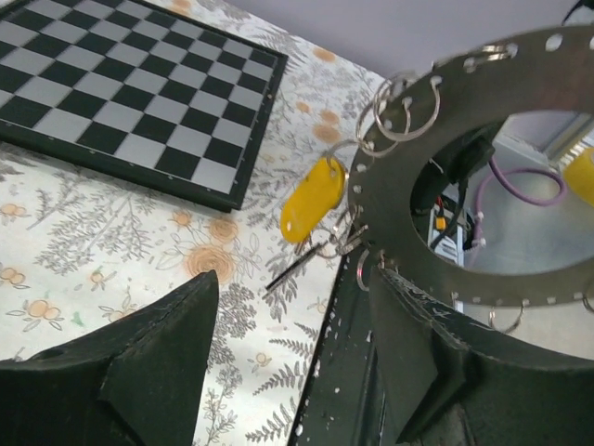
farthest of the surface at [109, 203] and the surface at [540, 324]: The surface at [540, 324].
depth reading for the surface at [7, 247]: 296 mm.
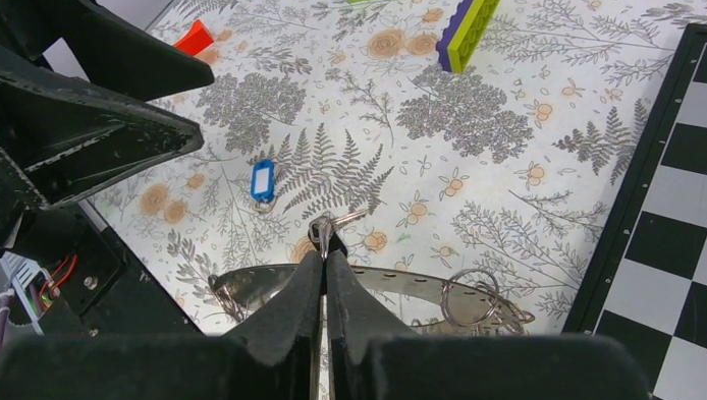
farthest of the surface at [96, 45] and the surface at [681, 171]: The surface at [681, 171].
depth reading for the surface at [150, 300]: 414 mm.
